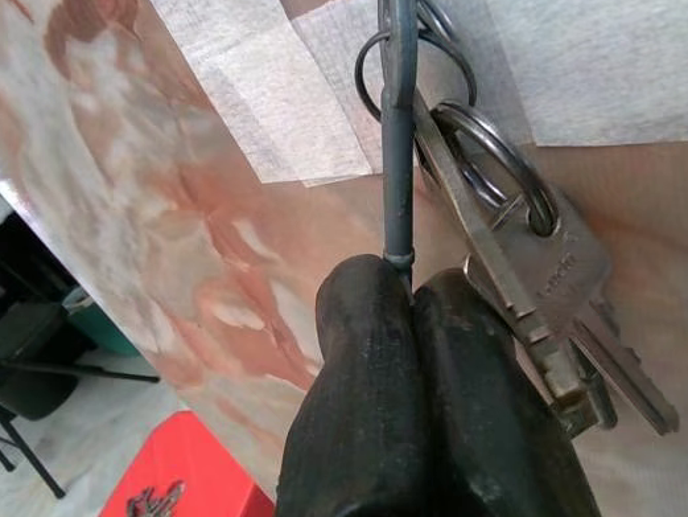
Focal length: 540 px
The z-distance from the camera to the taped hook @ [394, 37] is 7.9 centimetres.
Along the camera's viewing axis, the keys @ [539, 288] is 8.2 centimetres out.
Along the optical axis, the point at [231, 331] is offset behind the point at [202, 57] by 8.1 centimetres.
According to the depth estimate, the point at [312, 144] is 12.5 centimetres from the camera.
